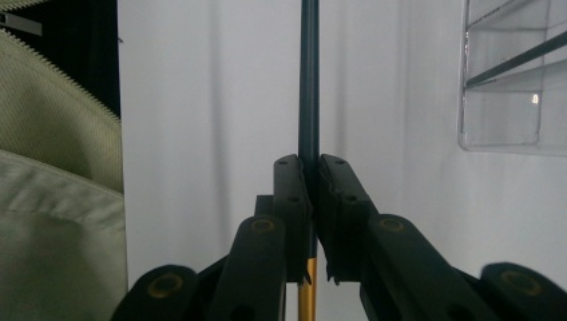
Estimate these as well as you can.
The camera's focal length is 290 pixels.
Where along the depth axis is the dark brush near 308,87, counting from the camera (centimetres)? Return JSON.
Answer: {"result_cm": 8.6}
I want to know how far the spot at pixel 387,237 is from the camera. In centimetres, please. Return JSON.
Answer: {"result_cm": 6.6}
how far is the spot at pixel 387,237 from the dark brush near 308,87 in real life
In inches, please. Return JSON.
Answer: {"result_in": 1.8}
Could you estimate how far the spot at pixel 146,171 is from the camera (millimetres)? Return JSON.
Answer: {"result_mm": 198}
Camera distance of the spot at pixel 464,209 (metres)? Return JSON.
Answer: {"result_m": 0.208}
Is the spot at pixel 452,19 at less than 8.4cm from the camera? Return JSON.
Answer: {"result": false}
